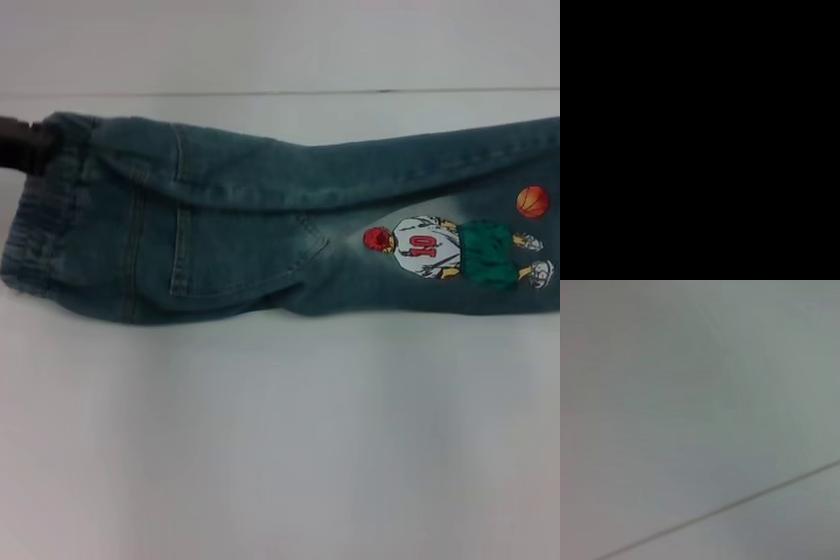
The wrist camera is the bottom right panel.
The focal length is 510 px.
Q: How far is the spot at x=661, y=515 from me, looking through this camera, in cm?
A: 37.4
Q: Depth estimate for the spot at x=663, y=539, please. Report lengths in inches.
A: 14.0
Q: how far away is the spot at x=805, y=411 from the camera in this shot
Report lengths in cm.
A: 48.0
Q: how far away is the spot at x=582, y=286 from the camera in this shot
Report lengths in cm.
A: 74.7
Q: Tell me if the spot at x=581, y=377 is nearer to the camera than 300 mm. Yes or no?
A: no
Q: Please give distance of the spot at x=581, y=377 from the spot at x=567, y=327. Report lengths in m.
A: 0.126
